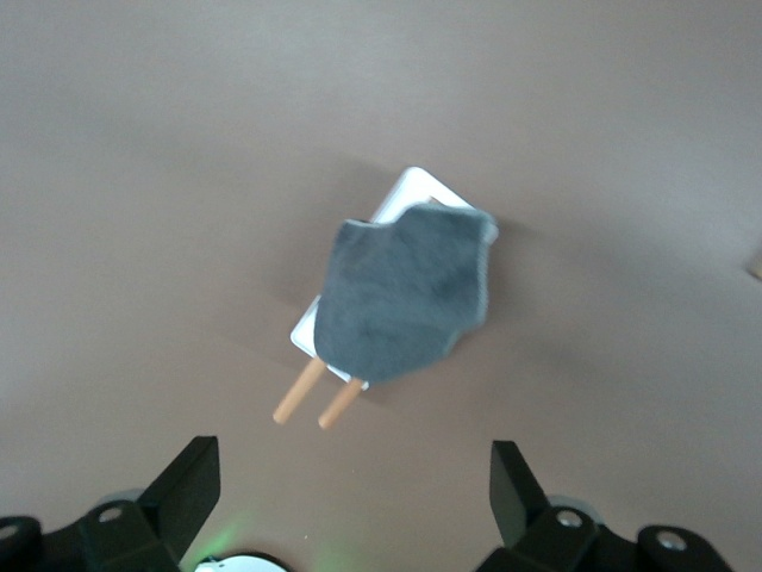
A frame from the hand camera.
How much should the hand move up or down, in its own frame, to line up with the dark grey fuzzy cloth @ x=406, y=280? Roughly is fine. Don't use digits.
up by fifty-four millimetres
Is the gripper to the left of the dark grey fuzzy cloth in the image? True or false?
true
Distance from the jaw tips to the dark grey fuzzy cloth along the approach axis? Roughly is fine. Don't use digits.
one hundred ninety-two millimetres
